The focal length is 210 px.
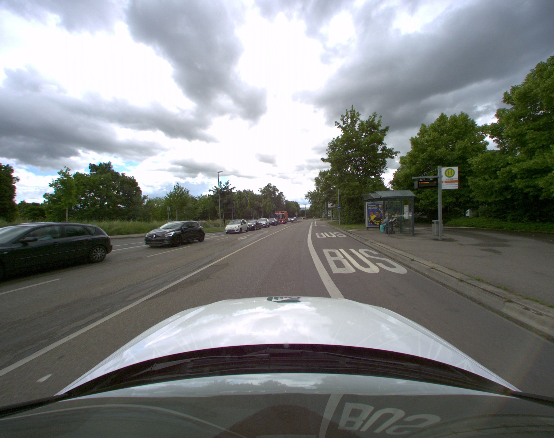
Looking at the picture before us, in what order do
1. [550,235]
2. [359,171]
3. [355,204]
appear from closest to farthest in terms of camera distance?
[550,235] → [359,171] → [355,204]

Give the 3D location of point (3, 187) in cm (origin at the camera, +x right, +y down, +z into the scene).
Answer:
(-2523, -272, 1886)

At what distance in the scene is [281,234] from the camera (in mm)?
18118

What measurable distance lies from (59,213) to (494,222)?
141 ft

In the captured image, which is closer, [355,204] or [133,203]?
[355,204]

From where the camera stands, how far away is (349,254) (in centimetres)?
794

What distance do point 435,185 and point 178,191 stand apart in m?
30.1

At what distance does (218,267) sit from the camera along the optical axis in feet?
20.4

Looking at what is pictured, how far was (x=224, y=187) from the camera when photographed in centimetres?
3044

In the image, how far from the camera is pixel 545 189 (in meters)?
11.1

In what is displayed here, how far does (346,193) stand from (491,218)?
43.0 feet

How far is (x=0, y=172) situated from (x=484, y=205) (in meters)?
45.7

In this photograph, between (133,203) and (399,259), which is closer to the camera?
(399,259)

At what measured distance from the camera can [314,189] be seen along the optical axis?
246 ft

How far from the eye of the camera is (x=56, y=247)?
6.14 m

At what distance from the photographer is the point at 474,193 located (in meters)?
17.0

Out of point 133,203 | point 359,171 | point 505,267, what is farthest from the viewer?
point 133,203

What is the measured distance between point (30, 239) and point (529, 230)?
23844mm

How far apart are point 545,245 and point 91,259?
16.1 meters

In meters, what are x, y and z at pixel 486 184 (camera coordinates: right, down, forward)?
(14.82, -2.35, 14.90)

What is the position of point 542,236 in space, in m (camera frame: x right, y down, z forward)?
(12.27, 0.88, 9.72)

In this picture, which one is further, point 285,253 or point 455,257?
point 285,253

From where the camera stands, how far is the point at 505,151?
15807 mm
